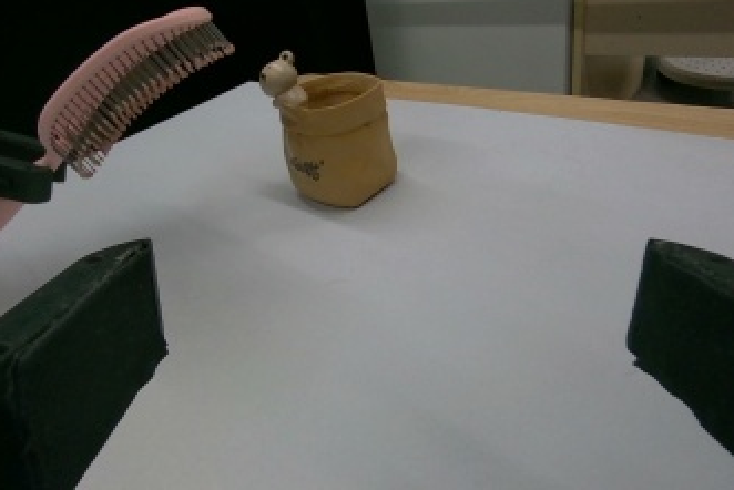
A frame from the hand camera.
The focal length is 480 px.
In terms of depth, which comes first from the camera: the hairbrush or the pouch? hairbrush
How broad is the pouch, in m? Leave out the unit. 0.073
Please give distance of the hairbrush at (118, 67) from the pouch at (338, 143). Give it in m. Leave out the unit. 0.134
